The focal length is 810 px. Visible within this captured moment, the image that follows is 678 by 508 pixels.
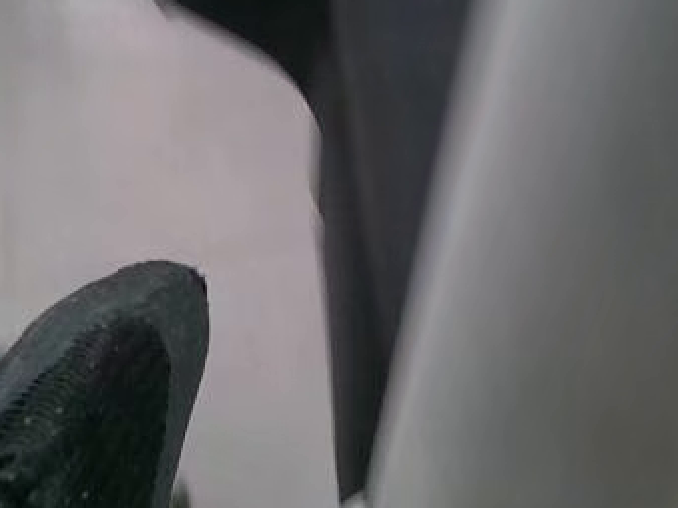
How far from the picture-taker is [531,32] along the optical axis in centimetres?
6.3

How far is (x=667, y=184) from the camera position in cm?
5.7

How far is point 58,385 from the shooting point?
72mm

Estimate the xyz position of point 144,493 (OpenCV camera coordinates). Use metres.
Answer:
(-0.019, 0.024, 0.084)

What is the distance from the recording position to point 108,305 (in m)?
0.08

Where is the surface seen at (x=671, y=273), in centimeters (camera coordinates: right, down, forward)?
(2.5, 0.2, 6.0)

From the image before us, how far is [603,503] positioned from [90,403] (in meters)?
0.05

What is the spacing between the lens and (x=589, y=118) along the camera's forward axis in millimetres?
60

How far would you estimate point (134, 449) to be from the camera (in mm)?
83

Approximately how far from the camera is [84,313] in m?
0.08

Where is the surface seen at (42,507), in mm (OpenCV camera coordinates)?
(-24, 20, 69)

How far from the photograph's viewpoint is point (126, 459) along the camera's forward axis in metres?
0.08

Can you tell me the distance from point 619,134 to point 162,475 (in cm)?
5.9

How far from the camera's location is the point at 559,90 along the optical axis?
0.06 meters
